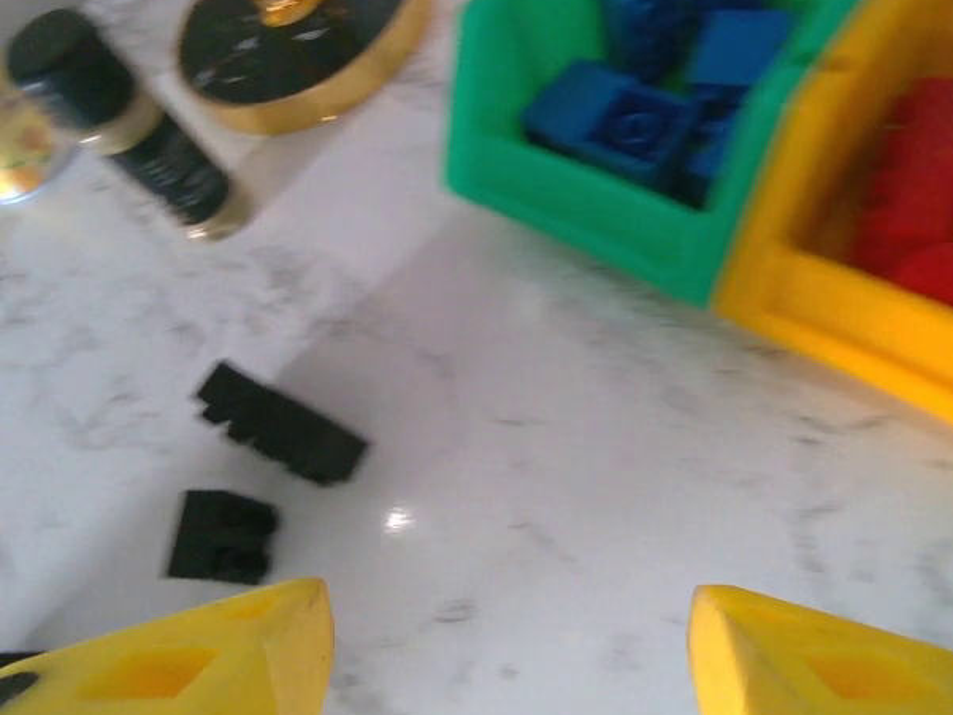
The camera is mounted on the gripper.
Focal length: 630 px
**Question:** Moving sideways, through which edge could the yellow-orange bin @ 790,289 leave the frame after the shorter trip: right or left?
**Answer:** right

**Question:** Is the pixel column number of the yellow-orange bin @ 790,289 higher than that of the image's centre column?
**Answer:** yes

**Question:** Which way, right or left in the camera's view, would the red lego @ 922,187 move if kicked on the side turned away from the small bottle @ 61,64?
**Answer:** left

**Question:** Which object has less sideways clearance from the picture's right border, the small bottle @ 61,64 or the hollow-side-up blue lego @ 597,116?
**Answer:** the hollow-side-up blue lego

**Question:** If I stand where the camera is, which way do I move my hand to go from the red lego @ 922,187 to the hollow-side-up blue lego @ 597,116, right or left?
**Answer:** left

